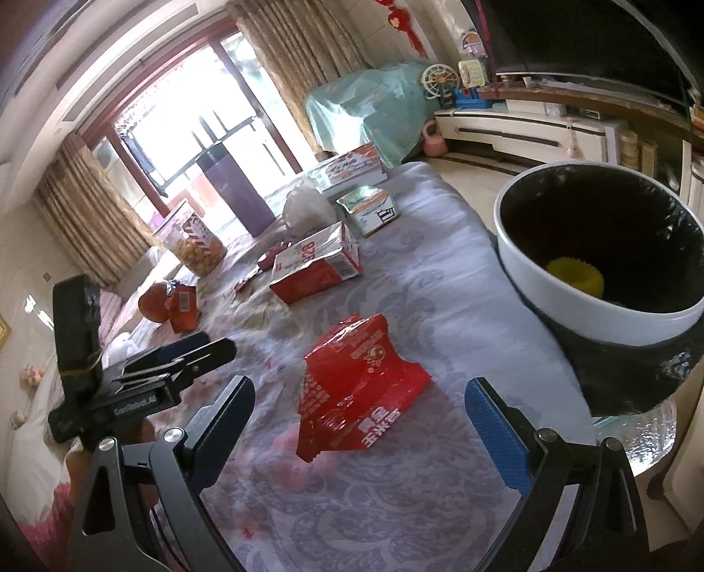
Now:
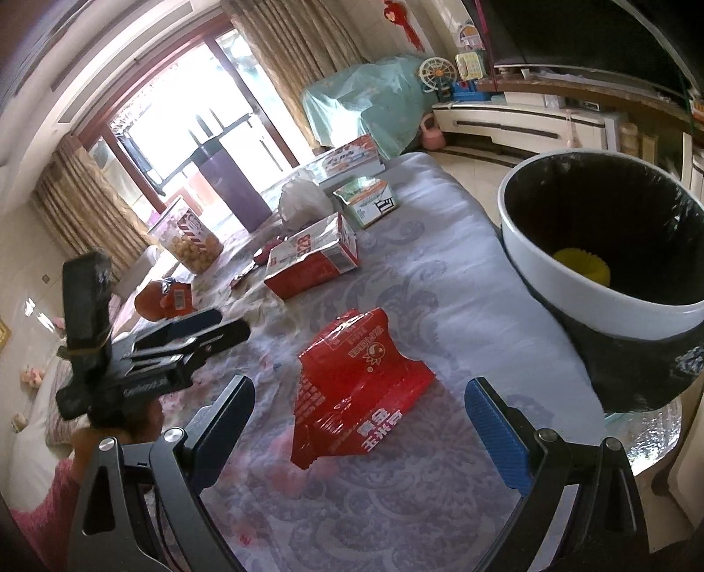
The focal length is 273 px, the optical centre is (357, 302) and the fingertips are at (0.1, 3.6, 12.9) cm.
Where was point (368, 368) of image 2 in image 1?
[368, 369]
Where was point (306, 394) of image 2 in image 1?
[311, 392]
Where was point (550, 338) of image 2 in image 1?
[540, 343]
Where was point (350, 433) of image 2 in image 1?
[352, 429]
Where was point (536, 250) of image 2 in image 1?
[527, 261]
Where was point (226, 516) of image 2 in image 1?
[229, 511]
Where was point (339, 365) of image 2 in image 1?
[341, 366]
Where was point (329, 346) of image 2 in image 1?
[333, 348]
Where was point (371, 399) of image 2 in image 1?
[371, 398]
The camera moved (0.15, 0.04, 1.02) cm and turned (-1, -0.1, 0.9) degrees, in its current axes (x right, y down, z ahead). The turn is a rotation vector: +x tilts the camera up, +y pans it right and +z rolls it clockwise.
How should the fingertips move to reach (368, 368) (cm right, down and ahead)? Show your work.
Same point in image 1: (368, 369)
Lens distortion: small
Without the rotation = (368, 369) rotated by (1, 0.1, -0.9) degrees = (369, 364)
Disparity in y = 364 - 368 = -4 px, too small to triangulate
Depth ≈ 11.9 cm
Right of the camera = (x - centre x) * depth / focal length = (368 - 357) * 11.9 / 273 = 0.5 cm
Down from the camera = (y - centre y) * depth / focal length = (368 - 302) * 11.9 / 273 = 2.9 cm
From the fingertips = (right, down, depth) - fingertips = (0.5, 2.9, 11.9) - (0.1, 3.6, 12.9) = (0.4, -0.7, -1.0) cm
Between the fingers? yes
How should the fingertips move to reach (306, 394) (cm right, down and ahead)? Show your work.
Same point in image 1: (311, 392)
Lens distortion: small
Without the rotation = (311, 392) rotated by (1, 0.1, -0.9) degrees = (313, 387)
Disparity in x = 313 - 306 = 7 px, too small to triangulate
Depth ≈ 11.1 cm
Right of the camera ≈ -2.2 cm
Down from the camera ≈ 4.0 cm
From the fingertips = (right, down, depth) - fingertips = (-2.2, 4.0, 11.1) - (0.1, 3.6, 12.9) = (-2.3, 0.4, -1.8) cm
Between the fingers? maybe
